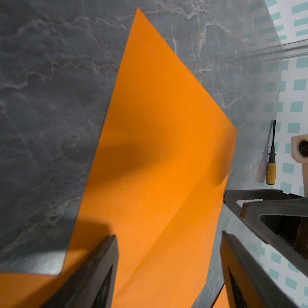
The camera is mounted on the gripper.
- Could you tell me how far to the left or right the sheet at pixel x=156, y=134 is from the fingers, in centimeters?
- 0.6 cm left
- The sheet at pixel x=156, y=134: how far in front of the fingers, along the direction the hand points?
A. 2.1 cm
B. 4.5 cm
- B
